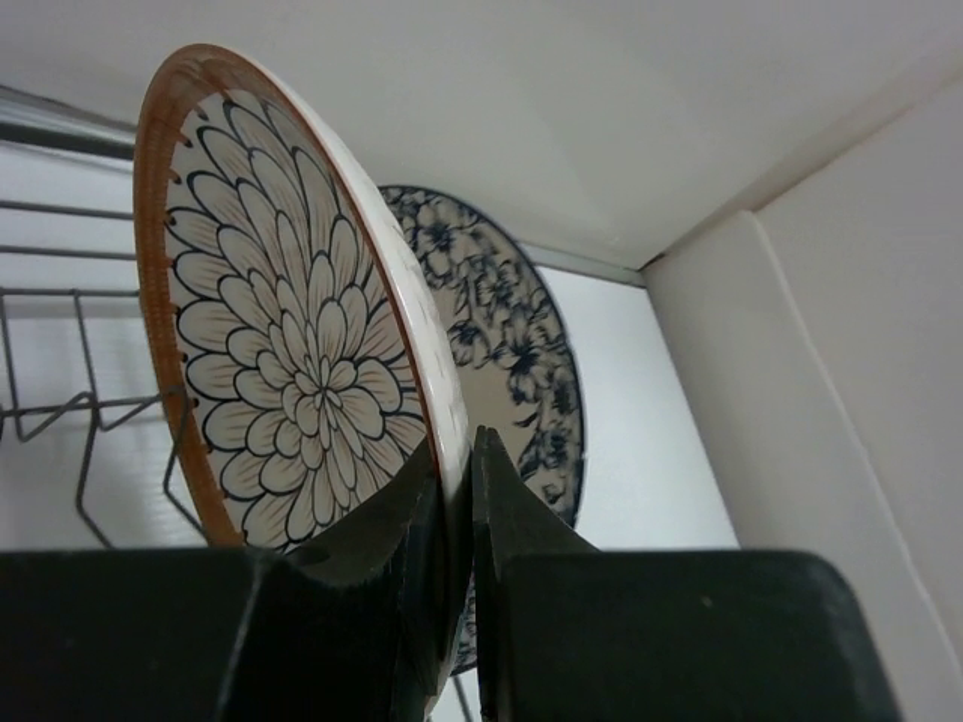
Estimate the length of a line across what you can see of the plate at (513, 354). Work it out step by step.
Physical size ≈ 13.5 cm
Edges: (449, 195), (574, 524)
Apparent size = √((574 − 449)² + (524 − 195)²) = 352 px
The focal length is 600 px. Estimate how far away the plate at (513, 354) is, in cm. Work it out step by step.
Depth = focal length × physical size ÷ apparent size = 600 × 13.5 ÷ 352 = 23.0 cm
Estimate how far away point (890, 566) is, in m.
0.603
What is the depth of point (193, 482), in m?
0.234
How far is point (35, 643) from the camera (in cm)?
3.1
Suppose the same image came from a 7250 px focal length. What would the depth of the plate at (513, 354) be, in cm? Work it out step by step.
Depth = focal length × physical size ÷ apparent size = 7250 × 13.5 ÷ 352 = 278.1 cm
